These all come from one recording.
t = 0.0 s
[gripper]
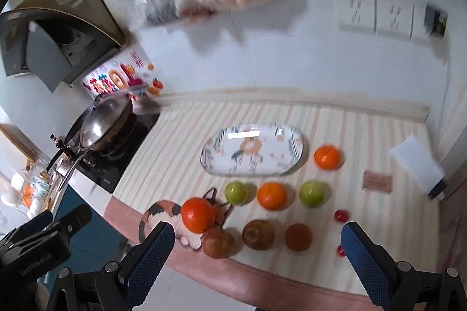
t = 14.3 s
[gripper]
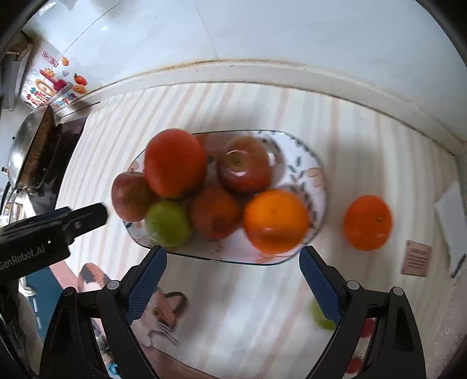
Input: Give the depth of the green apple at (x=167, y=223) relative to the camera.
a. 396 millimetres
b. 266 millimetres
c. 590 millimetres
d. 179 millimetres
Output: d
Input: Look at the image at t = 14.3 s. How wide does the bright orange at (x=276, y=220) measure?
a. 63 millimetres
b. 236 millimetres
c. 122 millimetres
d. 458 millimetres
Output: a
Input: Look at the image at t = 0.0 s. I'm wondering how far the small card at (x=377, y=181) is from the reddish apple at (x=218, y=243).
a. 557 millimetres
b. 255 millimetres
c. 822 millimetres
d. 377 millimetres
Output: d
